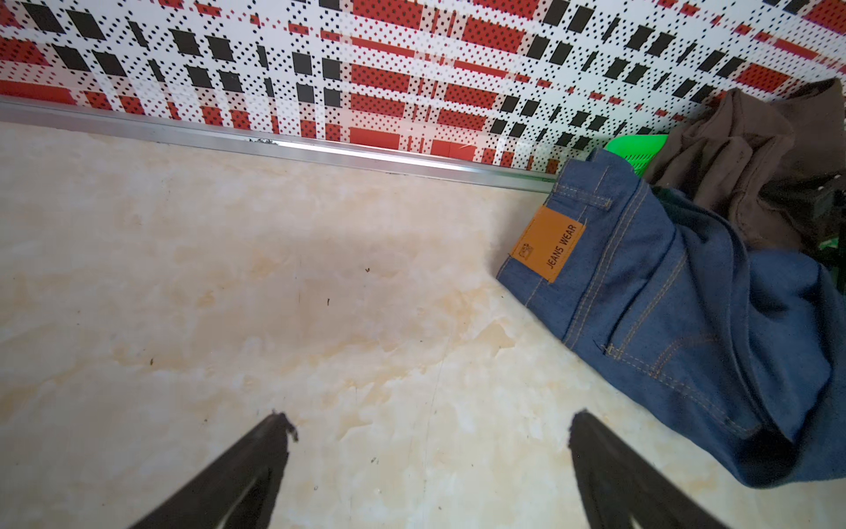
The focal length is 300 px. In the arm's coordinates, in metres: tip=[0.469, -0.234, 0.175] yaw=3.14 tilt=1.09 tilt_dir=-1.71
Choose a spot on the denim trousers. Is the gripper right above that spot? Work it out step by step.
Denim trousers: at (664, 298)
Spot straight below the gripper: (375, 458)
Gap right in the image ≈ 0.226 m
Gap up in the image ≈ 0.105 m
Image right, in the arm's axes = (cos(yaw), sin(yaw)) = (cos(3.14), sin(3.14)) = (-1.000, 0.002)
Image up, in the arm's axes = (-sin(yaw), cos(yaw)) = (-0.002, -1.000)
Move = gap right × image right + gap up × image up = 0.226 × (-1.000, 0.002) + 0.105 × (-0.002, -1.000) = (-0.226, -0.105) m
New position = tip + move = (0.469, -0.234) + (-0.226, -0.105) = (0.243, -0.339) m
Distance to move = √((-0.226)² + (-0.105)²) = 0.249 m
Lined up (within 0.02 m)? 0.249 ≥ 0.02, so no
